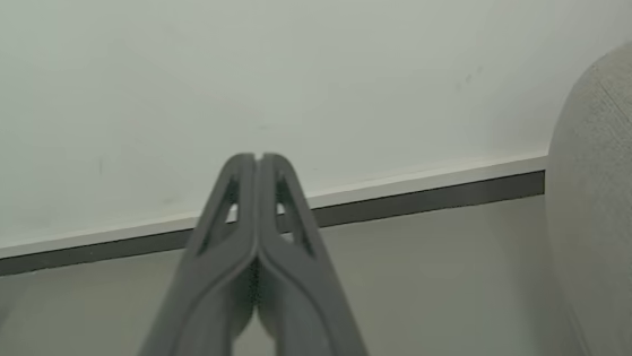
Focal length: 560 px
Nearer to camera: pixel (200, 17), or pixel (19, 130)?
pixel (200, 17)

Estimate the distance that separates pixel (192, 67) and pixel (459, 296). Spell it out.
forty-six centimetres

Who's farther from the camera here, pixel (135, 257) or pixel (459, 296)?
pixel (135, 257)

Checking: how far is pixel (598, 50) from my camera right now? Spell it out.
sixty-nine centimetres

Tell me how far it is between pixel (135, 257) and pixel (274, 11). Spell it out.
fifty-one centimetres

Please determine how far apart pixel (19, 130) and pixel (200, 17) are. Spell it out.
thirty-six centimetres

